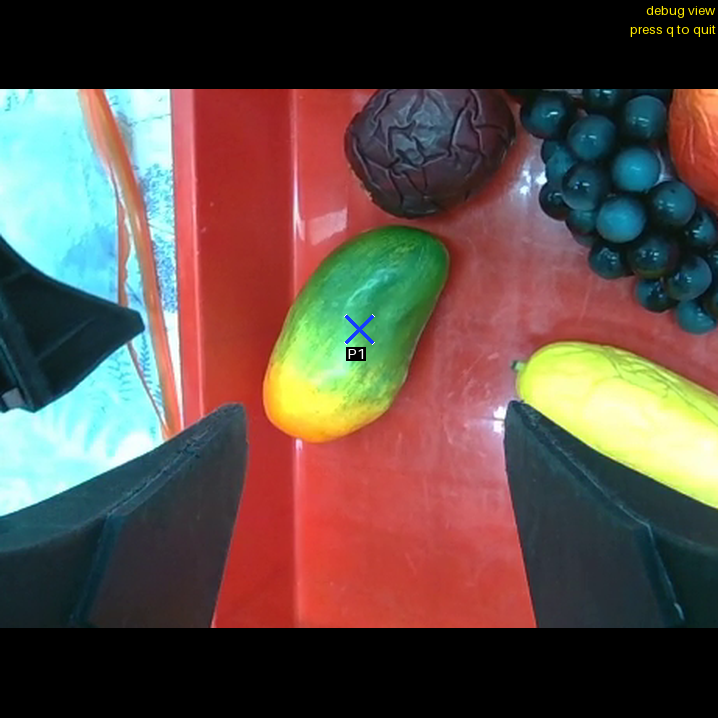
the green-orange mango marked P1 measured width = 6 centimetres.
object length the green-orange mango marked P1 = 11 centimetres.
